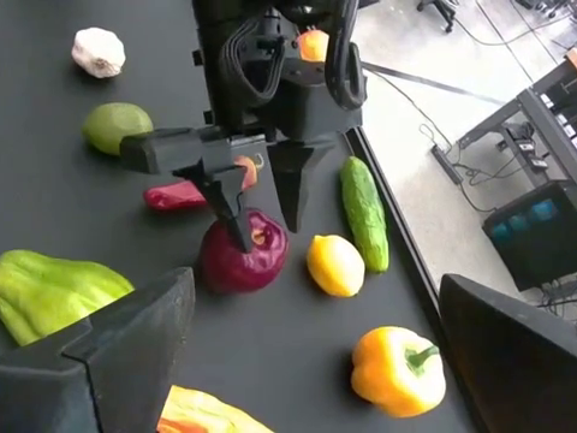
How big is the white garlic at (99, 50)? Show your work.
Real span ≈ 4.7 cm
Endpoints: (99, 28), (99, 77)
Apparent span = 77 − 28 = 49 px
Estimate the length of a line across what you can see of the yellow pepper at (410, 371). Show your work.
Real span ≈ 8.0 cm
Endpoints: (354, 371), (442, 371)
Apparent span = 442 − 354 = 88 px
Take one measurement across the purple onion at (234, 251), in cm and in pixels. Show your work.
Real span ≈ 7.2 cm
Endpoints: (201, 251), (287, 251)
Apparent span = 287 − 201 = 86 px
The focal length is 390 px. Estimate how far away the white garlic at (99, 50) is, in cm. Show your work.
Depth = focal length × real span ÷ apparent span = 390 × 4.7 ÷ 49 = 37.4 cm
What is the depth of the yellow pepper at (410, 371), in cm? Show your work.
Depth = focal length × real span ÷ apparent span = 390 × 8.0 ÷ 88 = 35.5 cm
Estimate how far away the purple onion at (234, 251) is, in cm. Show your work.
Depth = focal length × real span ÷ apparent span = 390 × 7.2 ÷ 86 = 32.7 cm
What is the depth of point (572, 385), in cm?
6.3
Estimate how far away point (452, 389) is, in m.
0.46
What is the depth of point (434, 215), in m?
2.17
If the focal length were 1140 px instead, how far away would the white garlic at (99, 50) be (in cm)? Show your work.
Depth = focal length × real span ÷ apparent span = 1140 × 4.7 ÷ 49 = 109.3 cm
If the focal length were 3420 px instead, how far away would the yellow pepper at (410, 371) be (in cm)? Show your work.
Depth = focal length × real span ÷ apparent span = 3420 × 8.0 ÷ 88 = 310.9 cm
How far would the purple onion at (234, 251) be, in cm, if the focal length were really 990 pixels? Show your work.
Depth = focal length × real span ÷ apparent span = 990 × 7.2 ÷ 86 = 82.9 cm
